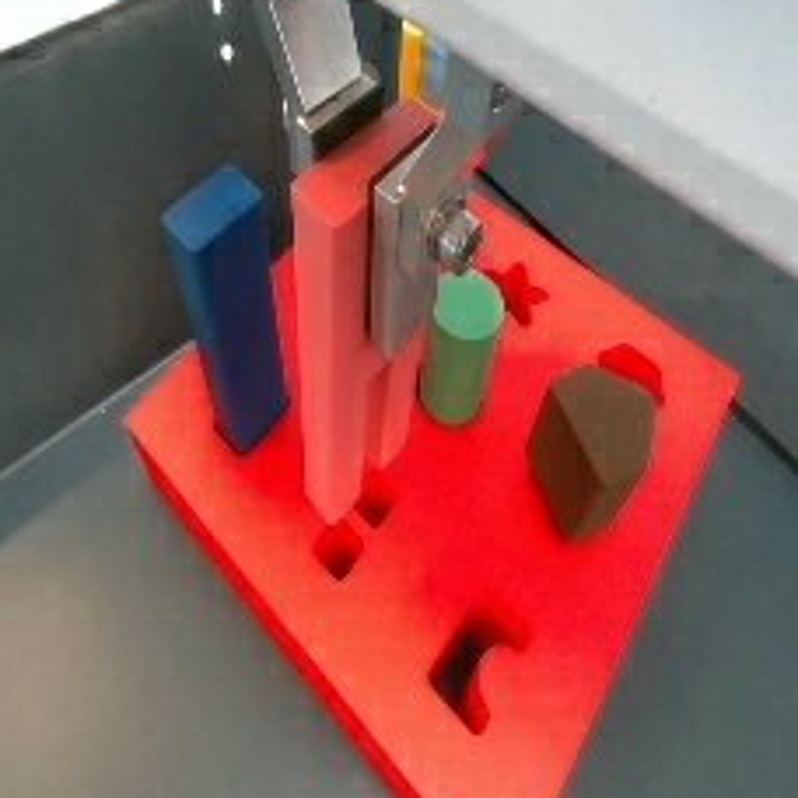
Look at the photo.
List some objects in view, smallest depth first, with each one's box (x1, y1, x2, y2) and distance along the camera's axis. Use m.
1. blue block: [161, 164, 287, 455], 0.191 m
2. brown block: [528, 368, 654, 539], 0.209 m
3. green cylinder: [420, 270, 504, 427], 0.237 m

